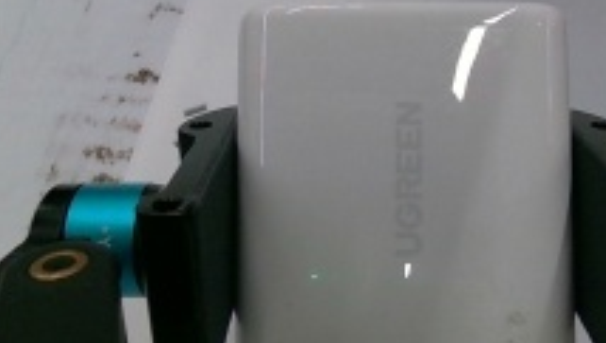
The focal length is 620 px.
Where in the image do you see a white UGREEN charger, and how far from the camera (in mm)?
[400, 182], 77 mm

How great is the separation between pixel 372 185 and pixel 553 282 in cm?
2.6

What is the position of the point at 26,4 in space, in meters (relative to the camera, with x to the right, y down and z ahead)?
(-0.119, -0.072, 0.270)

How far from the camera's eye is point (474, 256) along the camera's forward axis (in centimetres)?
7.7

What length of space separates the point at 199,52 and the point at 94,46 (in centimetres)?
6.5

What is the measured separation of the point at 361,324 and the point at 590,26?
7.93 inches

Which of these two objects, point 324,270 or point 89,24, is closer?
point 324,270

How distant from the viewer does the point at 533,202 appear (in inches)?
2.97

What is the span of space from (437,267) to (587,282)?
0.019 m

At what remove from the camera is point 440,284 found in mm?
80

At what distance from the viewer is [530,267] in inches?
3.03

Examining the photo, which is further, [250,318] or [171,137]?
[171,137]

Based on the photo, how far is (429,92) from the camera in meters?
0.077

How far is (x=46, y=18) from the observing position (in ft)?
0.872

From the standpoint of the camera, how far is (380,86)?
0.257 feet

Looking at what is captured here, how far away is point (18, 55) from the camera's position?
260mm

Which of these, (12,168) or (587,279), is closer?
(587,279)

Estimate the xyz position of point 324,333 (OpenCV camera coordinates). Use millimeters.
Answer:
(3, 22, 86)
